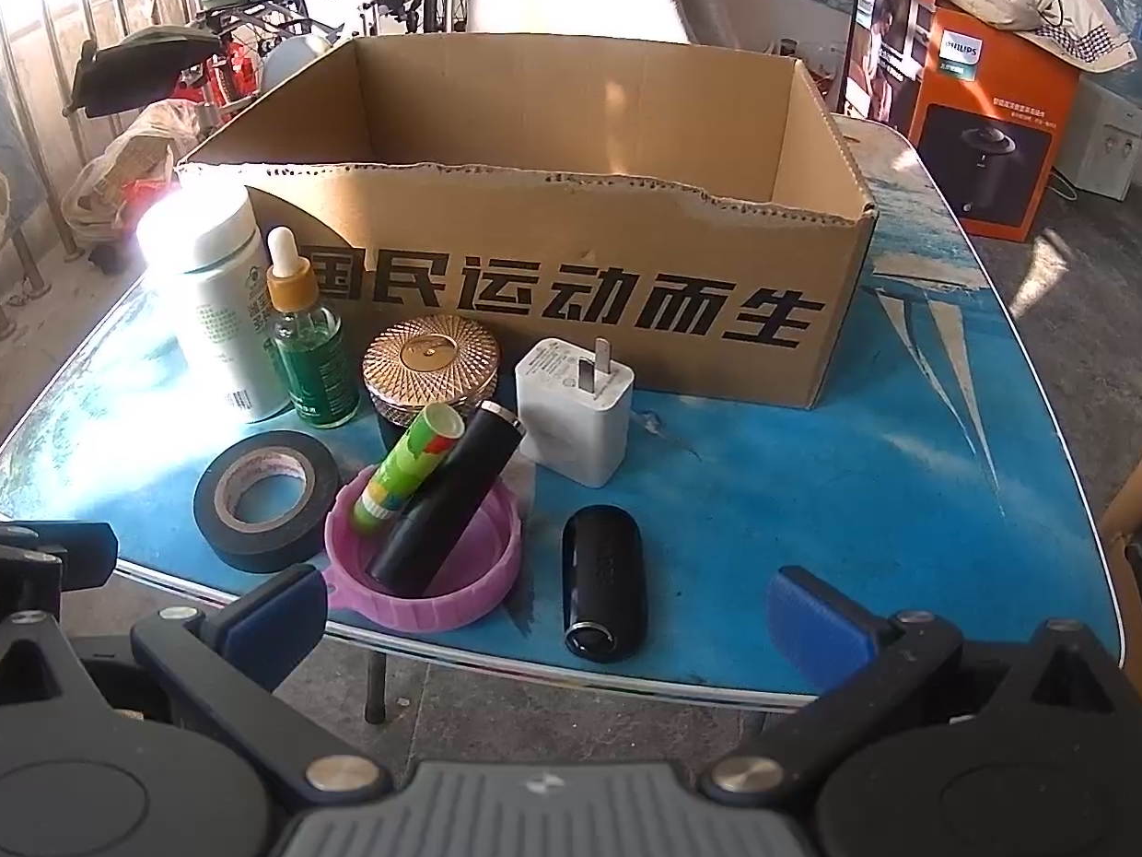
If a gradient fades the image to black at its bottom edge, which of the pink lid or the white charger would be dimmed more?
the pink lid
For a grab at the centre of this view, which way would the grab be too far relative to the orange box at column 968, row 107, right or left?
left
